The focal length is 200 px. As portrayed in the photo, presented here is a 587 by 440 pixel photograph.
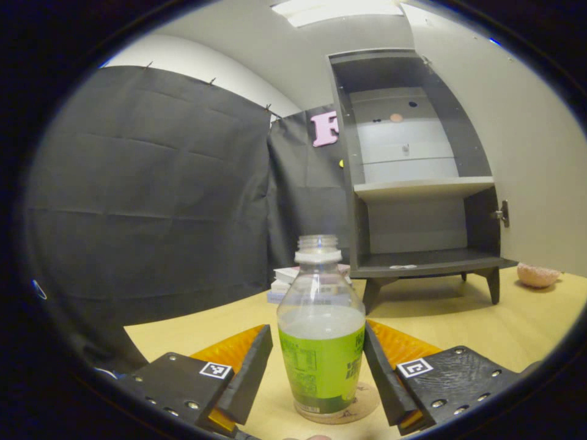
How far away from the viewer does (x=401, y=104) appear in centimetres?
63.6

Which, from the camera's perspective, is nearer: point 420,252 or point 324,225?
point 420,252

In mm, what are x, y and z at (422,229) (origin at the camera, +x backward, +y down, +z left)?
(-586, 37, -458)

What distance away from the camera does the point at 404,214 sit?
0.620 metres

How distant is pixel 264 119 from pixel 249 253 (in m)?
1.248

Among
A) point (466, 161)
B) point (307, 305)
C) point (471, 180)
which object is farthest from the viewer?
point (466, 161)

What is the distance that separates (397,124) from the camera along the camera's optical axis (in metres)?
0.645

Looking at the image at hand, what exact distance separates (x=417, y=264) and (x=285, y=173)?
3.550 ft

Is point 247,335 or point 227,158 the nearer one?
point 247,335

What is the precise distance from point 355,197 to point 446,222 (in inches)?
15.95

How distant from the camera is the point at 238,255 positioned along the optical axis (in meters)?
1.080

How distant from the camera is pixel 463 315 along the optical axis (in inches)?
11.72

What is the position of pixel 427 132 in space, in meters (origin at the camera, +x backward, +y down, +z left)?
(-0.582, -0.415, -0.535)

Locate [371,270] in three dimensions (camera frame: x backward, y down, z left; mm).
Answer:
(-417, 134, -181)

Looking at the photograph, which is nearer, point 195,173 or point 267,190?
point 195,173

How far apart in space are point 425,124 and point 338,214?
709 millimetres

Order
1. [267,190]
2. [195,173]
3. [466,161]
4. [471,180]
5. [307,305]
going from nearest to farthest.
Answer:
[307,305] < [471,180] < [466,161] < [195,173] < [267,190]

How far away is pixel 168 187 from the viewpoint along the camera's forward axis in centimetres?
82.6

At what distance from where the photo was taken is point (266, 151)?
1.415 m

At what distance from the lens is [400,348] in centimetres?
8.6

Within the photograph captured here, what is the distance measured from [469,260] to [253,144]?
1439mm

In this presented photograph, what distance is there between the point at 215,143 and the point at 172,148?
29.8cm

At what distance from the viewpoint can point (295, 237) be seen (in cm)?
117.6
